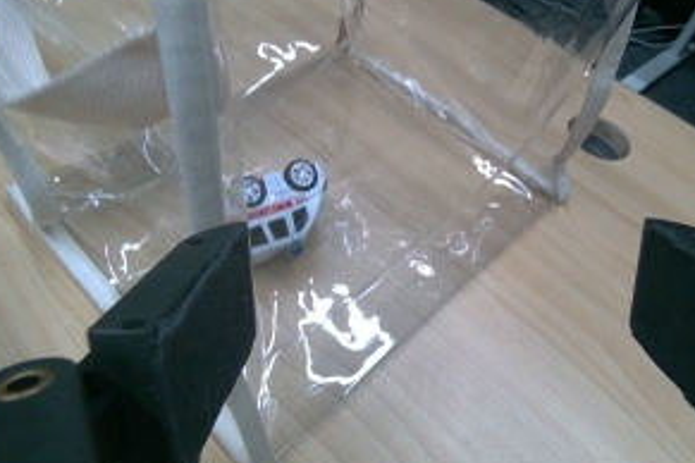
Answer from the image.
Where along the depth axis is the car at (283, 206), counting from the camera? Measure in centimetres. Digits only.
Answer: 24.9
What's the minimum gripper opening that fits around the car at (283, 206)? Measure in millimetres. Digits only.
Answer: 36
